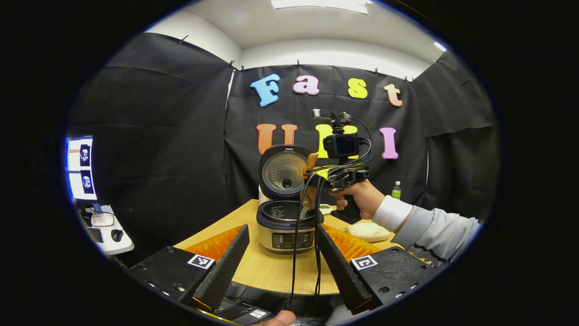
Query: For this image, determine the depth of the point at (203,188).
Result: about 0.876 m
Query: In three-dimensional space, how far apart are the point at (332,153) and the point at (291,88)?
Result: about 1.039 m
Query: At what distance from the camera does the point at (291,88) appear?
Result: about 1.048 m
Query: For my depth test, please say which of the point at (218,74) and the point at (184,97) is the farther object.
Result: the point at (218,74)
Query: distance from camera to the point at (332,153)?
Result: about 0.286 m
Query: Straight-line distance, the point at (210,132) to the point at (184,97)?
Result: about 0.366 m
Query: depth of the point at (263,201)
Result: about 0.713 m
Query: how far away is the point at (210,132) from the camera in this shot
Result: about 0.914 m
